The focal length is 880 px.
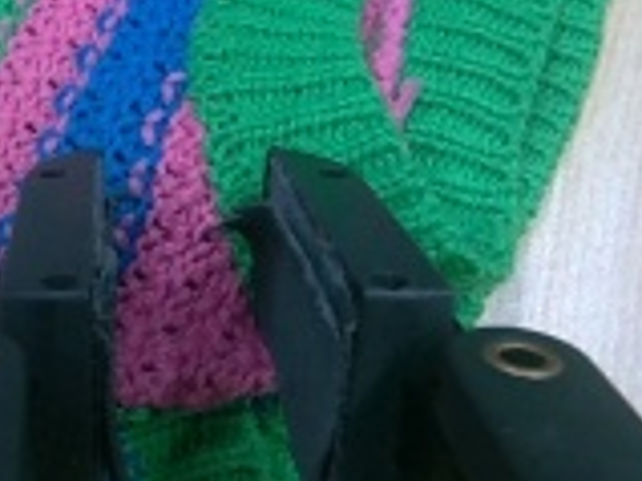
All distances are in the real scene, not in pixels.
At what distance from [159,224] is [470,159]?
40mm

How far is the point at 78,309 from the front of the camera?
71 millimetres

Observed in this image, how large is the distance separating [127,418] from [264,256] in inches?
0.90

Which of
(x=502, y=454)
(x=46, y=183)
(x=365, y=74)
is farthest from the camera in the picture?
(x=365, y=74)

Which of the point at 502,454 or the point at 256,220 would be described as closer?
the point at 502,454

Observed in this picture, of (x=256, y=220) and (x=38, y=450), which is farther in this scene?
(x=256, y=220)

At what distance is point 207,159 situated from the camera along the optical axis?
4.02 inches

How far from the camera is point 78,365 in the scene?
0.238 feet

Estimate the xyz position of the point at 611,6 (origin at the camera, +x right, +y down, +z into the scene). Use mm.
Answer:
(45, -37, 152)

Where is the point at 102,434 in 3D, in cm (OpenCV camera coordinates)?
(-2.0, 1.8, 7.9)

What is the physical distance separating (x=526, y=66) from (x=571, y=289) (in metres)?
0.03

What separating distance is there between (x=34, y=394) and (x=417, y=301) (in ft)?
0.11

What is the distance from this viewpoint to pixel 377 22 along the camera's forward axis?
0.12 metres

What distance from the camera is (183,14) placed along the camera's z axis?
4.33 inches

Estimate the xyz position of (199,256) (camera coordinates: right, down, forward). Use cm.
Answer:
(-1.4, 0.2, 9.8)

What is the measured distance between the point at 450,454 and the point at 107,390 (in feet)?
0.10

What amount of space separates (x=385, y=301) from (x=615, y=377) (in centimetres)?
6.2

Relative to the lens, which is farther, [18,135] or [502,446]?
[18,135]

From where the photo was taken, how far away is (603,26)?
0.14 meters

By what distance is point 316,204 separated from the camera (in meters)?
0.09

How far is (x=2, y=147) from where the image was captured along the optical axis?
9.8 centimetres

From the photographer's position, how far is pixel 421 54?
119mm

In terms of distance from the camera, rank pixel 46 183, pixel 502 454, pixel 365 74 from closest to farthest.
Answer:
pixel 502 454
pixel 46 183
pixel 365 74
